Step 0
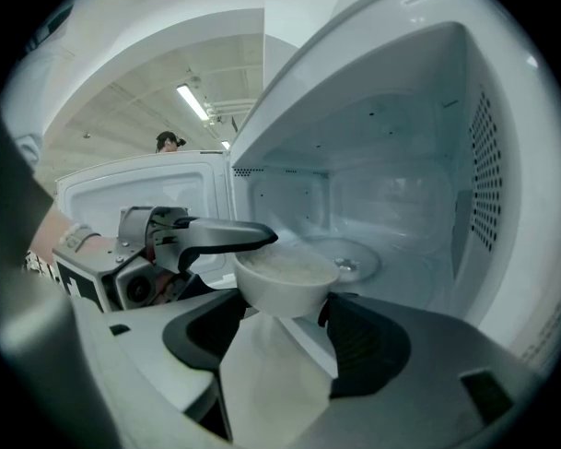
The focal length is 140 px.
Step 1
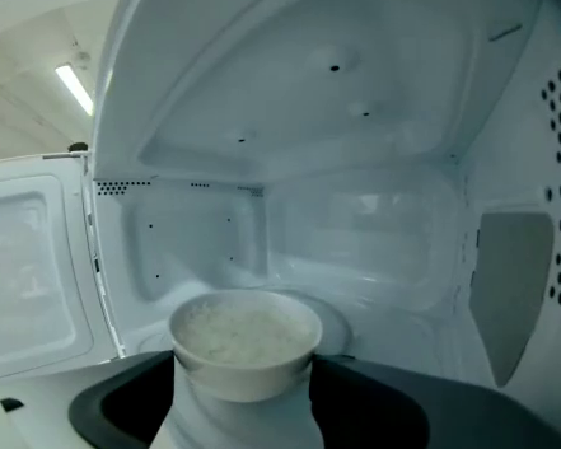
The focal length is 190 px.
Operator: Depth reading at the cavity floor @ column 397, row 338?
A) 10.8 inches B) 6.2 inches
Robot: B
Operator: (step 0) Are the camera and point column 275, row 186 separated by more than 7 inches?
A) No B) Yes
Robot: B
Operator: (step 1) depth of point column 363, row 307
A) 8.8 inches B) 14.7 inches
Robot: A
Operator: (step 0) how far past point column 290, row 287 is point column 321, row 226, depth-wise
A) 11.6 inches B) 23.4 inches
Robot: A
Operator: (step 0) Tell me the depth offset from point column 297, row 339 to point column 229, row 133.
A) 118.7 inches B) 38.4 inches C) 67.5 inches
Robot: A
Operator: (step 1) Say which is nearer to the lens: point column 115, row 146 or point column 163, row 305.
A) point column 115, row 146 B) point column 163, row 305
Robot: A
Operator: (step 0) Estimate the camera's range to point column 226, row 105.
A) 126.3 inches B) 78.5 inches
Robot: B
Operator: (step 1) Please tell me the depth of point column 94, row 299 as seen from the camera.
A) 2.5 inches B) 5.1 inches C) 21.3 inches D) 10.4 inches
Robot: B
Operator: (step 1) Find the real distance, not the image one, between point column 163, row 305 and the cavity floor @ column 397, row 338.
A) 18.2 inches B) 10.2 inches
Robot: B
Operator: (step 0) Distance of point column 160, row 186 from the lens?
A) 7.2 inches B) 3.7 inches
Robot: A
